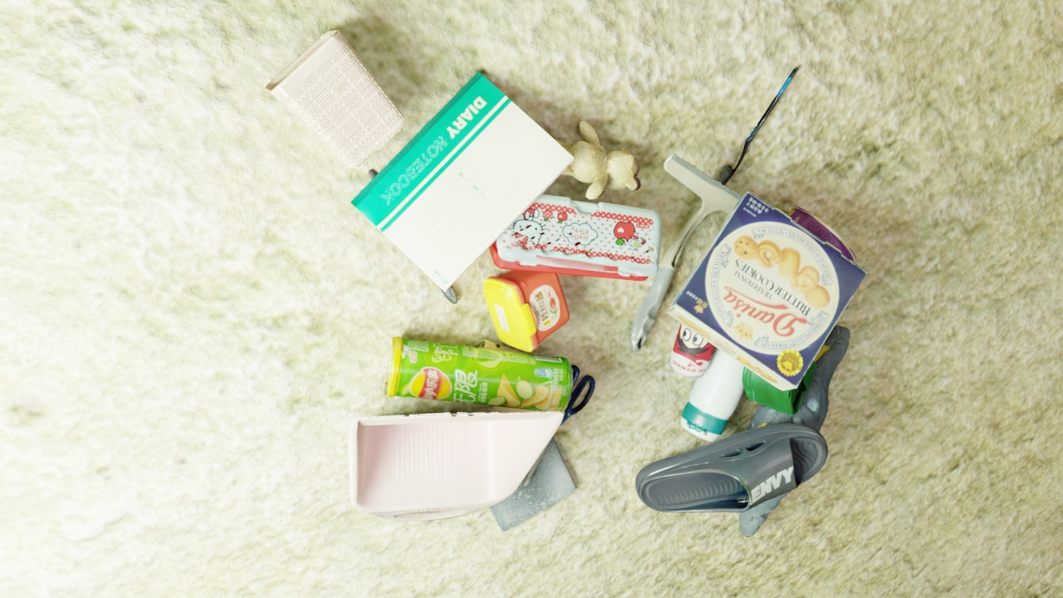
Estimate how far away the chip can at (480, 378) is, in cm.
90.8
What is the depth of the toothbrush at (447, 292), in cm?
88.5
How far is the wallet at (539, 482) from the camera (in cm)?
102.5
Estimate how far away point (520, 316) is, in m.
0.886
